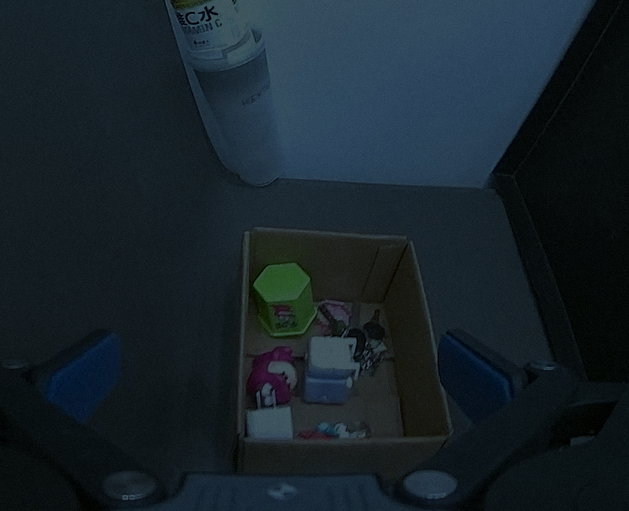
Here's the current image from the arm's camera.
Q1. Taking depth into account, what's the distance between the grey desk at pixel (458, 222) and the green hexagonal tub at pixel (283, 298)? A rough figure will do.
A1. 27 cm or so.

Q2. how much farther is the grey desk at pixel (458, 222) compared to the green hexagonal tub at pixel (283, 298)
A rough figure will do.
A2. Something like 16 cm.

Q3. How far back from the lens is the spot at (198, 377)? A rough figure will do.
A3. 46 cm or so.

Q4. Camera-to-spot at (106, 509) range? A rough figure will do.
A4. It's about 6 cm away.

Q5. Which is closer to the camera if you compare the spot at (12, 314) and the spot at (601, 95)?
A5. Looks like the spot at (12, 314).

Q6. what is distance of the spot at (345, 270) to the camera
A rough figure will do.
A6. Approximately 50 cm.

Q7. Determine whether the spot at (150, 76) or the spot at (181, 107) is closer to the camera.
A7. The spot at (150, 76) is the nearer one.

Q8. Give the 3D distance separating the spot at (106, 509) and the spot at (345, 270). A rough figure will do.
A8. Roughly 45 cm in a straight line.

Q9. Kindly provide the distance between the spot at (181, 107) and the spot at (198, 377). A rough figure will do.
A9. Looks like 26 cm.

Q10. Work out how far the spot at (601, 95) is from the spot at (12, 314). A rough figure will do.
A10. Best guess: 59 cm.

